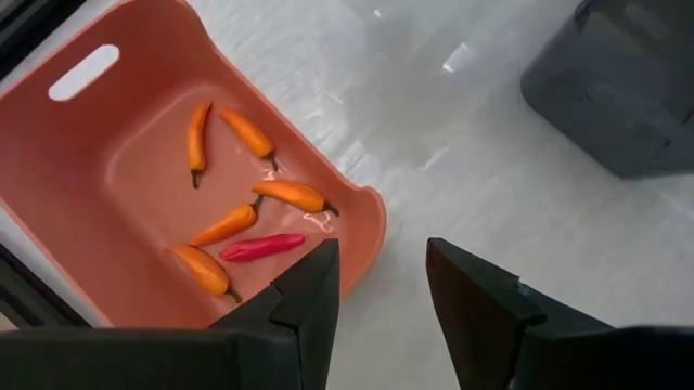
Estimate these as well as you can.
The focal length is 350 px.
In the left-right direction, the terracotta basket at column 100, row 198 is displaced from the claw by 18.9 centimeters left.
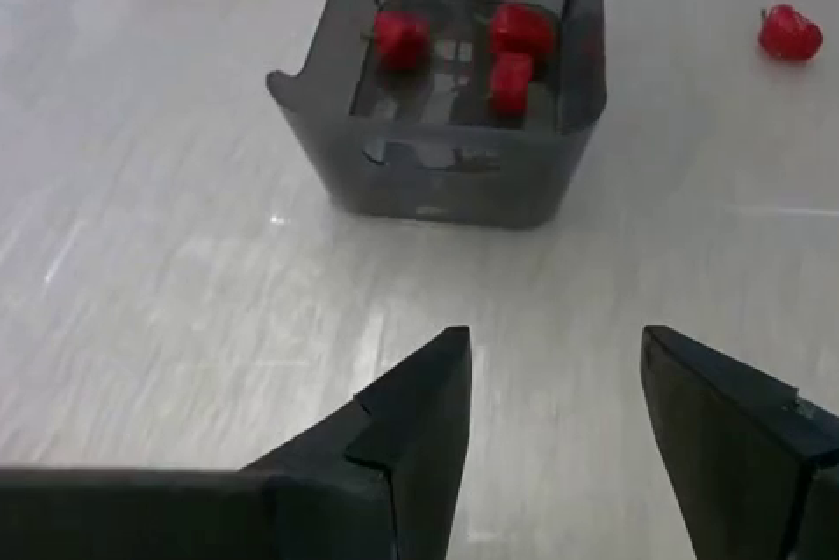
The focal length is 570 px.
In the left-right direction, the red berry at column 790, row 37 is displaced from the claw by 16.7 centimeters right.
